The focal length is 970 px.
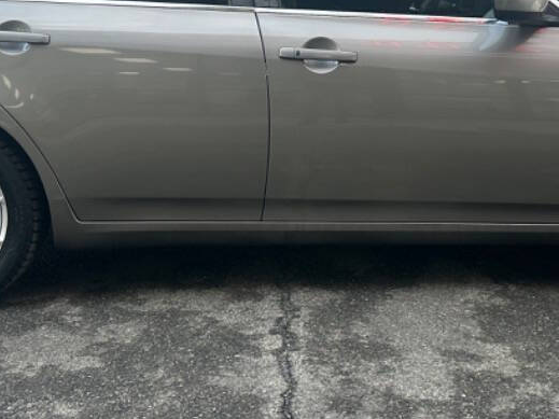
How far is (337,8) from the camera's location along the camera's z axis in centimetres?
349

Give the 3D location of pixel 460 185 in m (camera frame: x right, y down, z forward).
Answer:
(0.67, -0.09, 3.53)

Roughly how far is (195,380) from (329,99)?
3.55 ft

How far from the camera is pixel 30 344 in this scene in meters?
3.42

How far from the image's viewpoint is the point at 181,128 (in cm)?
349

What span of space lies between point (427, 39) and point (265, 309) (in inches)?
46.0

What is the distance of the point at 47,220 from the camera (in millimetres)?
3732

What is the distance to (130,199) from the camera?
361 centimetres

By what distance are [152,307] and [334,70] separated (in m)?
1.14

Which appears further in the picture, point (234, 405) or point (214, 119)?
point (214, 119)

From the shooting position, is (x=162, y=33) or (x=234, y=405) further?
(x=162, y=33)

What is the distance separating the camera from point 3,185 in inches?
142

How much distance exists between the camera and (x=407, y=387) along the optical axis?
118 inches

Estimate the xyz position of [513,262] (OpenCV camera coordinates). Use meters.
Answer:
(1.01, 0.22, 4.15)

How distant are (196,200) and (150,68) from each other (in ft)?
1.70

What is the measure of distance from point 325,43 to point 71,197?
109cm

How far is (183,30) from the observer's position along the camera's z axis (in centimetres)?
346

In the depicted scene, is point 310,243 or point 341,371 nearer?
point 341,371

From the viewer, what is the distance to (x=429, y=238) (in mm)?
3649

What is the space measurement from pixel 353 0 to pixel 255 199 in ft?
2.69

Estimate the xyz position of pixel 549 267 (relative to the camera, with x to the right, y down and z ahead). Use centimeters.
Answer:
(114, 24, 407)
